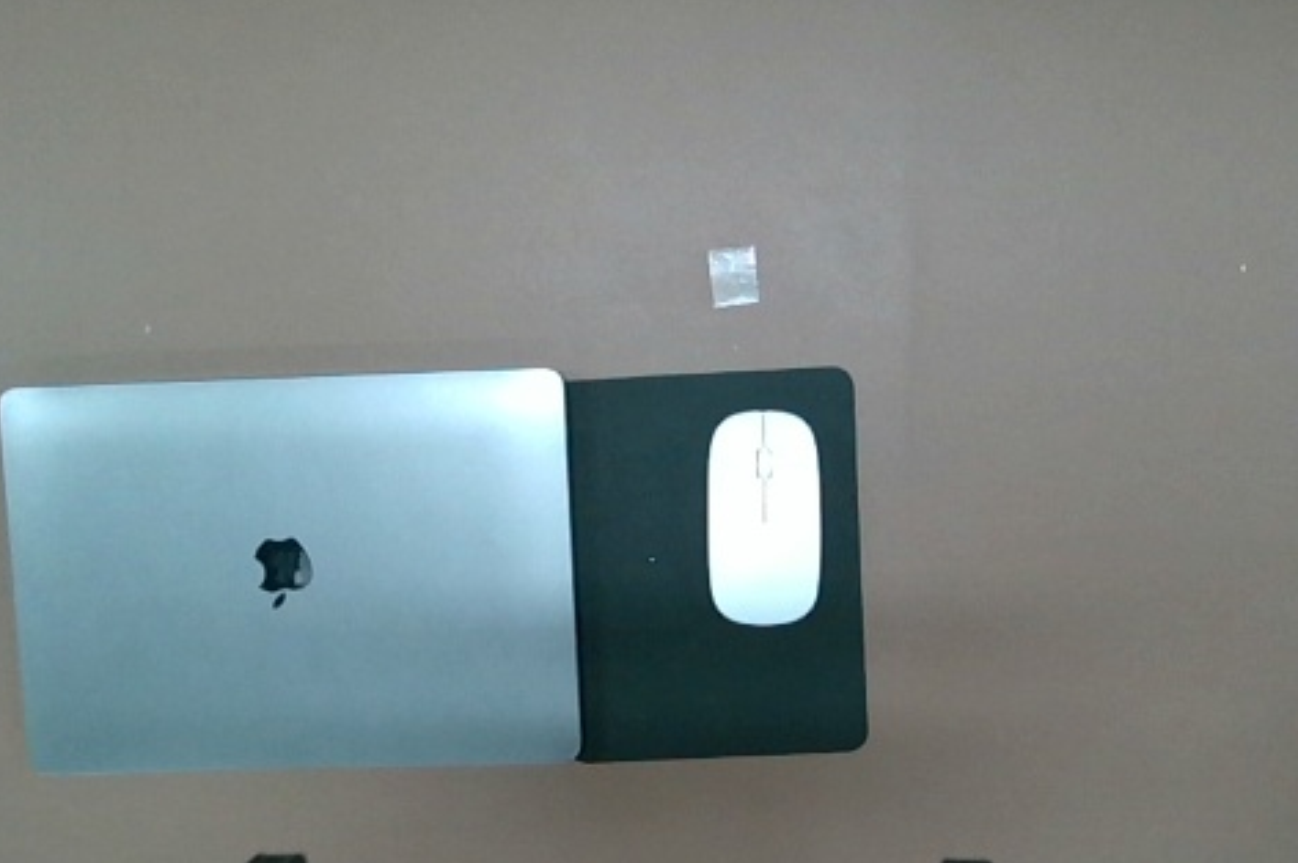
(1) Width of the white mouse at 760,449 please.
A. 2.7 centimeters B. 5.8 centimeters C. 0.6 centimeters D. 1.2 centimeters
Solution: B
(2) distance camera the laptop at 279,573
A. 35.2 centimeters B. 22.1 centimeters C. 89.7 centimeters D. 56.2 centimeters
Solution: D
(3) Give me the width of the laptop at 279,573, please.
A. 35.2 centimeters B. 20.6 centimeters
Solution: B
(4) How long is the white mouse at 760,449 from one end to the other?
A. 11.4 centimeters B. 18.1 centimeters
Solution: A
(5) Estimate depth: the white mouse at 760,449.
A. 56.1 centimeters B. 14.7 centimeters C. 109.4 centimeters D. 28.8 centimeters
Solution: A
